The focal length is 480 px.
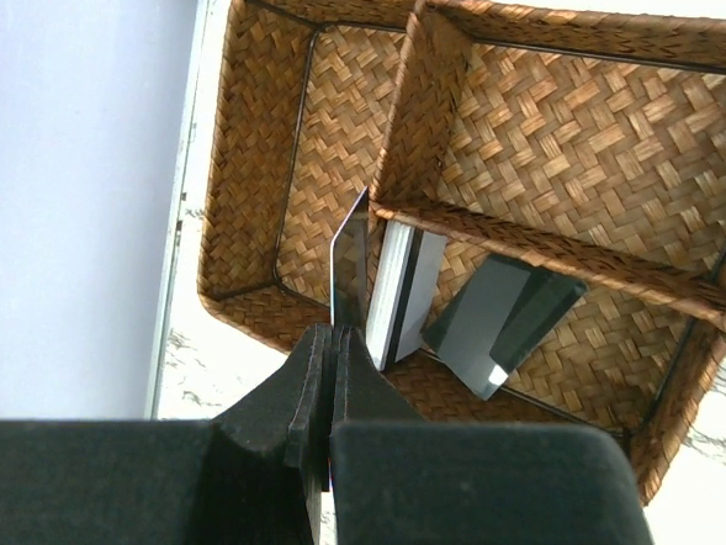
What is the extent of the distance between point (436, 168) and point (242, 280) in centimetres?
15.7

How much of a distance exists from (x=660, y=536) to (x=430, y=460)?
1.028 ft

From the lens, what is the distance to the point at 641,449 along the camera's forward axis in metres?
0.23

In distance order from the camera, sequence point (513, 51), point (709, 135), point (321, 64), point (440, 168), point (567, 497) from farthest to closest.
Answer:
point (321, 64)
point (440, 168)
point (513, 51)
point (709, 135)
point (567, 497)

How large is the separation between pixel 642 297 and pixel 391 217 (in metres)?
0.11

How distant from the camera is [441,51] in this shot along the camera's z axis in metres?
0.25

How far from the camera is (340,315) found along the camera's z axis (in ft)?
0.48

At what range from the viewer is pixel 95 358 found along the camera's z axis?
46.0 cm

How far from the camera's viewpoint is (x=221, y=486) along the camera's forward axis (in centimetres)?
3.9

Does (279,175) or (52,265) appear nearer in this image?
(279,175)

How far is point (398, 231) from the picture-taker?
258 mm

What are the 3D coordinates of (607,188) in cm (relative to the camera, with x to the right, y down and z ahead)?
(12.6, -4.4, 24.9)

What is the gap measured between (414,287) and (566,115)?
123mm

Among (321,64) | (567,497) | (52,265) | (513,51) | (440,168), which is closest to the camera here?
(567,497)

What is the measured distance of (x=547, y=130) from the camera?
0.26m

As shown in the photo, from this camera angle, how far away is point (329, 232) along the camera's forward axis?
0.35m

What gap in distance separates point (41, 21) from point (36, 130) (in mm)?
73

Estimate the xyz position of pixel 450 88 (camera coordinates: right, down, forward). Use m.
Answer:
(0.049, -0.103, 0.270)

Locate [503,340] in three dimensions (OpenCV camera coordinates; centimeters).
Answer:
(8.1, 3.9, 27.8)

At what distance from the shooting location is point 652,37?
190 mm

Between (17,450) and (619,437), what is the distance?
0.967 ft

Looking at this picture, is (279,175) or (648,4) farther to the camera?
(279,175)

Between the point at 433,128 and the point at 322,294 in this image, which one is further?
the point at 322,294
